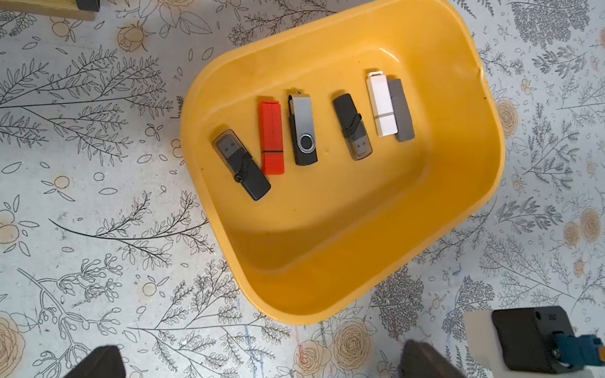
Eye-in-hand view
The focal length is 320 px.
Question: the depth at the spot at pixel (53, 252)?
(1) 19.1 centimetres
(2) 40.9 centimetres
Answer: 1

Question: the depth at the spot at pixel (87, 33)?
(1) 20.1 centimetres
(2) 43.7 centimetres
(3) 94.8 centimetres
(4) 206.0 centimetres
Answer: 1

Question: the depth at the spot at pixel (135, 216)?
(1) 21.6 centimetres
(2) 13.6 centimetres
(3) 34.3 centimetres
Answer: 1

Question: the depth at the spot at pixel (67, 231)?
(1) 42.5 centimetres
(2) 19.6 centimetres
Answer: 2

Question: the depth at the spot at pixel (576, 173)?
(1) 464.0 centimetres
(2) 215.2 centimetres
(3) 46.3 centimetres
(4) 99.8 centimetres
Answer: 3

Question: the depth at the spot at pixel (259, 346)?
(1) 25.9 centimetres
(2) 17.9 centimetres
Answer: 1

